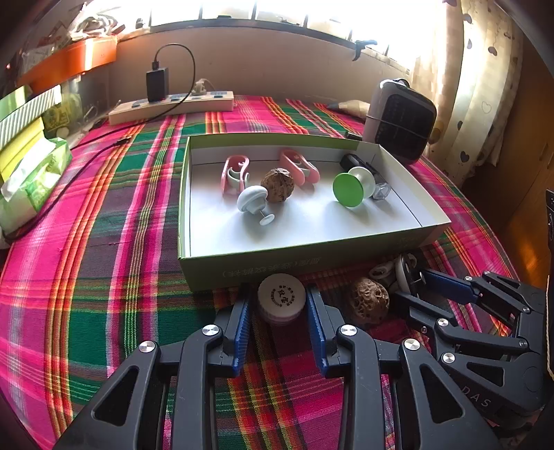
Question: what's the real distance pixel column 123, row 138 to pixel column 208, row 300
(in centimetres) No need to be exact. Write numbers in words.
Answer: twenty-seven centimetres

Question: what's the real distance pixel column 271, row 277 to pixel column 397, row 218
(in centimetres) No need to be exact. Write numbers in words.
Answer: sixteen centimetres

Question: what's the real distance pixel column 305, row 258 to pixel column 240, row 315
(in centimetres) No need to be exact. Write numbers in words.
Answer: five centimetres

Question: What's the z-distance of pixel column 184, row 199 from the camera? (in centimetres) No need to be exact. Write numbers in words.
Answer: fourteen centimetres

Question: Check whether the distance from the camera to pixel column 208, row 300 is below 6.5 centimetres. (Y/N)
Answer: N

